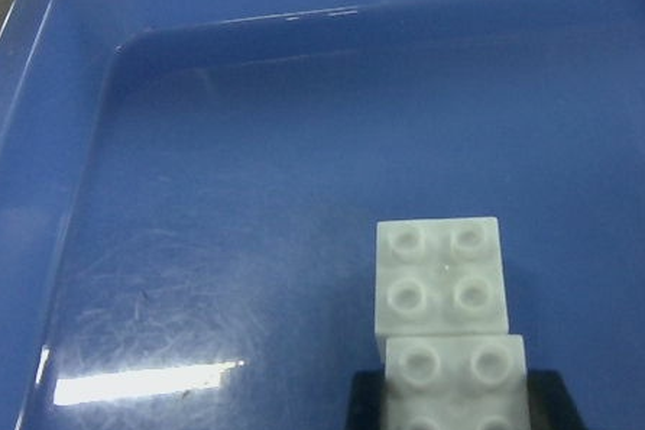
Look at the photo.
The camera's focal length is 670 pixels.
Can you estimate how wide the white block at <437, 265> actually is? No need to be exact. Spell it out.
Three centimetres
Need the closer of the white block at <437, 265> and the blue tray at <616, 68> to the camera.
The white block
